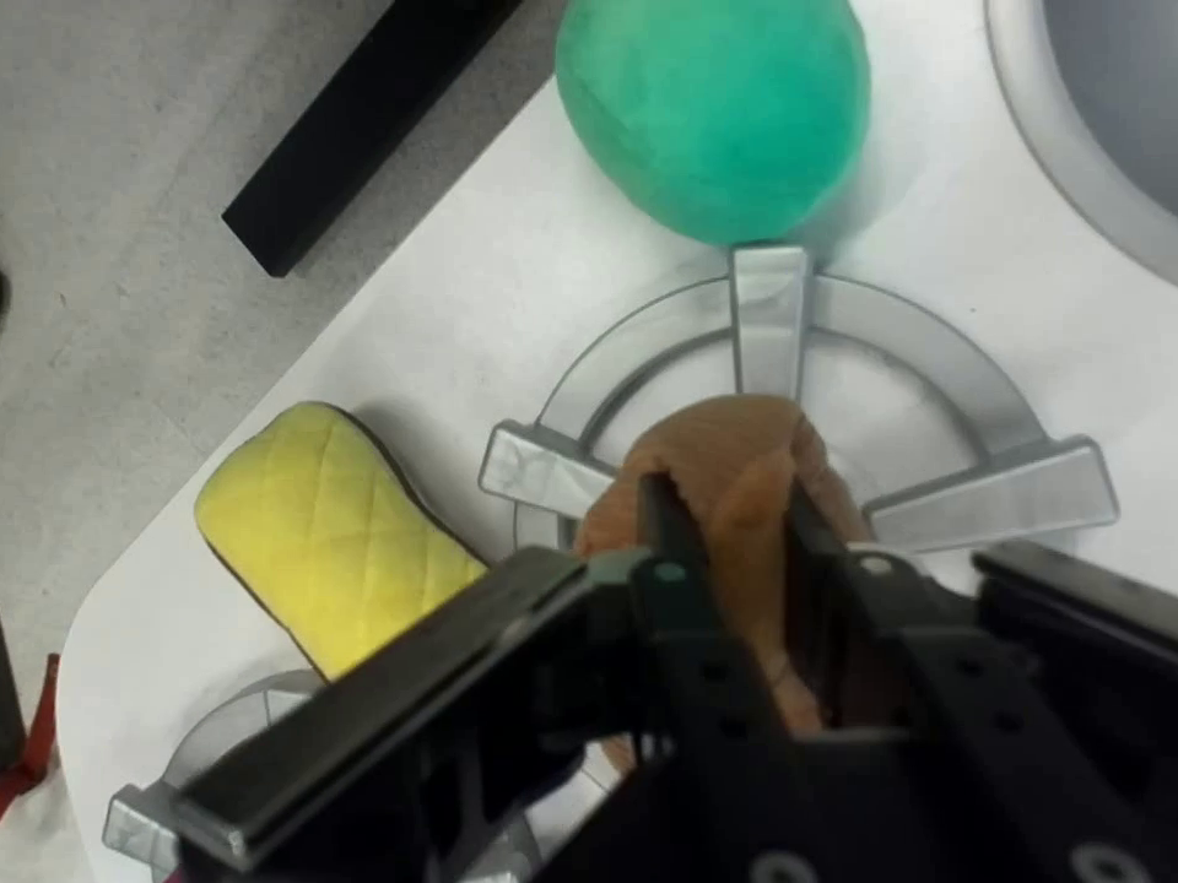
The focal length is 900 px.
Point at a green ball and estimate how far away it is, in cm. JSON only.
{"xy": [716, 87], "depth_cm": 16.5}
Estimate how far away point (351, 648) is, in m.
0.223
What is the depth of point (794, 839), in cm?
7.4
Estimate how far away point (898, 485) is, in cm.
21.3
